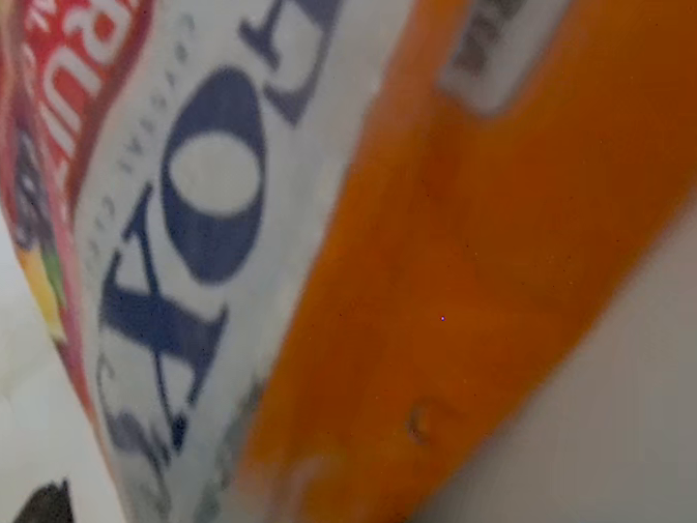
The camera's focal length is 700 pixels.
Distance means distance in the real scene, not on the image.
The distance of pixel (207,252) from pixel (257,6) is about 2.2 cm.
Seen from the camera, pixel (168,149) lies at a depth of 6.6 cm.
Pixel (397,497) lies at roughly 7.2 cm from the camera.
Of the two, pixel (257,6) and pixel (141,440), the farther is pixel (141,440).
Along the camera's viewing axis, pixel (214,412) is 6.9 cm out.
